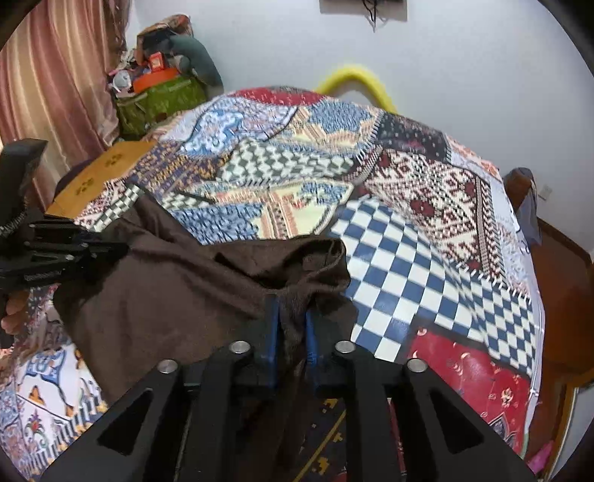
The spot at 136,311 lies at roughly 0.139 m from the camera.
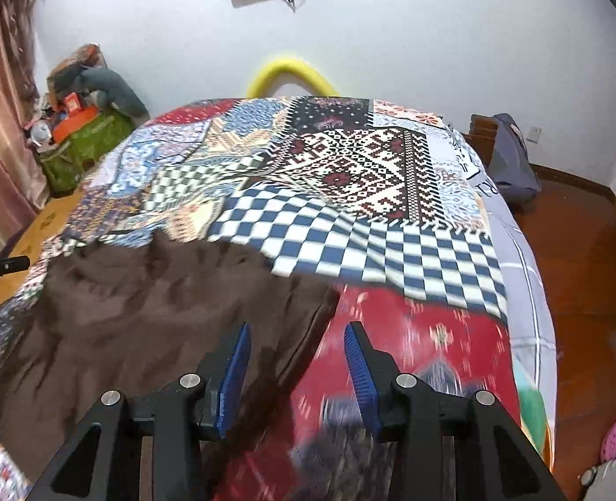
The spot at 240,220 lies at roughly 0.220 m from the camera.
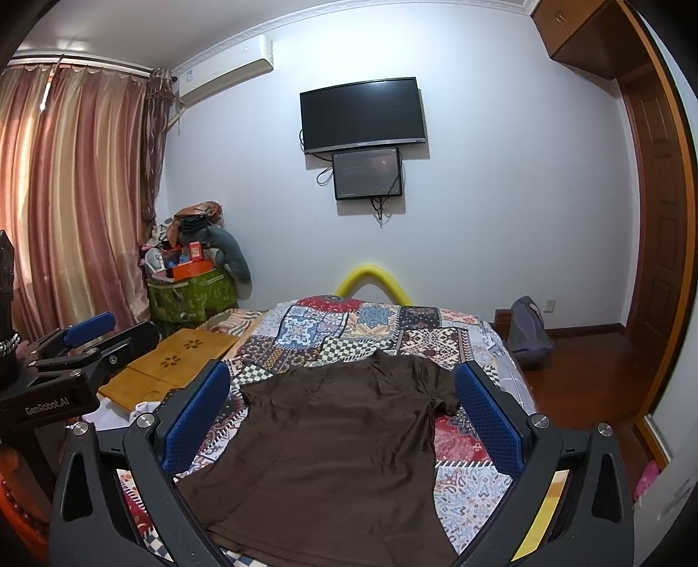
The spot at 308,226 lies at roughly 1.682 m from the camera.
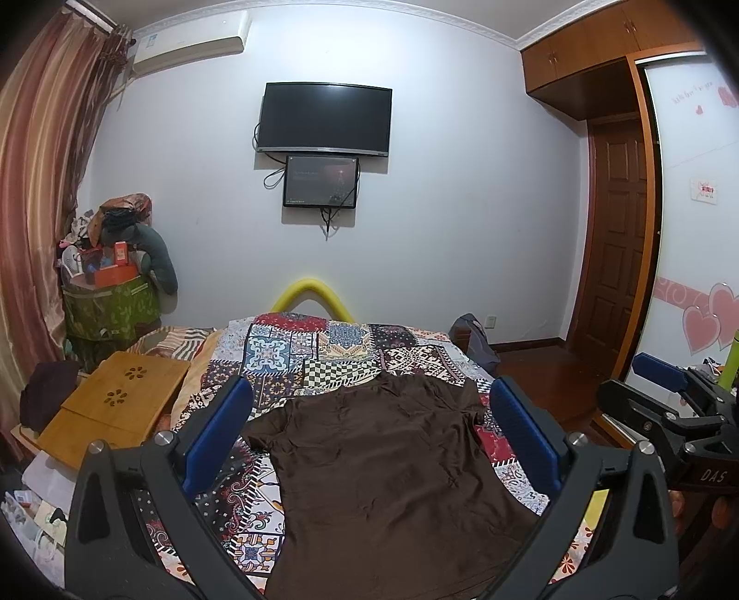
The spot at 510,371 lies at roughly 1.773 m from the camera.
